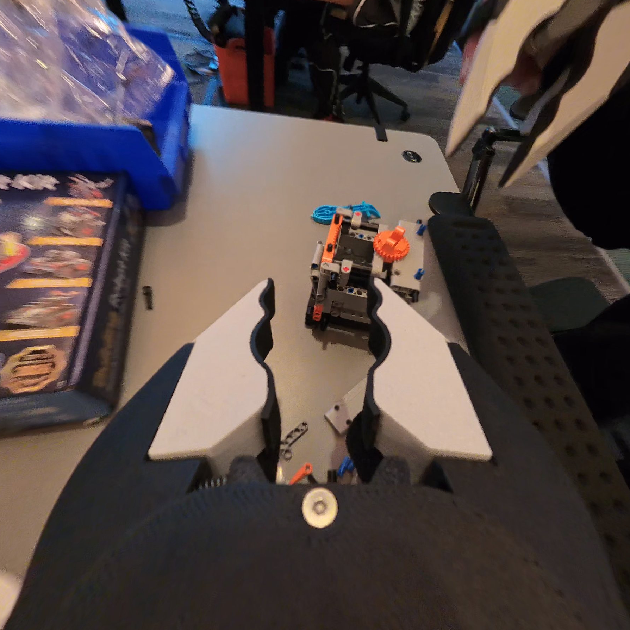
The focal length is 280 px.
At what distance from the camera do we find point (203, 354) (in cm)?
8.8

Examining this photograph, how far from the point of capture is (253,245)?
34.0cm

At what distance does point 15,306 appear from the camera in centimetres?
20.7

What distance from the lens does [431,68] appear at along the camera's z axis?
2.456 metres

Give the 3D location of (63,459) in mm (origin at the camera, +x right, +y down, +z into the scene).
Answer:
(-188, 108, 219)

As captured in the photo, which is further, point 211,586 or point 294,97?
point 294,97

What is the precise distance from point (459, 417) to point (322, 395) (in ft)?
0.679

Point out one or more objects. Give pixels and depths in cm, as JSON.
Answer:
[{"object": "orange gear", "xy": [391, 245], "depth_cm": 21.3}, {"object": "grey table", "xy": [262, 178], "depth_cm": 39.9}]

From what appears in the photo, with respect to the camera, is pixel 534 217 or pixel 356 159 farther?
pixel 534 217

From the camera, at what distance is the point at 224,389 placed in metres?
0.077

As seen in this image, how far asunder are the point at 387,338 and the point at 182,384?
6.3cm

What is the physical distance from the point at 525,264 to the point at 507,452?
1763mm

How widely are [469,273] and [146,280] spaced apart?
0.365m

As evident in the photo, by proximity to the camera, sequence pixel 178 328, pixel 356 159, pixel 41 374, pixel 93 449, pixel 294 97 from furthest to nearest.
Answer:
pixel 294 97 > pixel 356 159 > pixel 178 328 > pixel 41 374 > pixel 93 449

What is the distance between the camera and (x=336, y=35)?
4.452 feet

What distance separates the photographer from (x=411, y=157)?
47.7cm

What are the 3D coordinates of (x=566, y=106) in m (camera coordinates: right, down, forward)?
(0.145, -0.120, 0.158)

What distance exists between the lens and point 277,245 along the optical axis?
0.345m
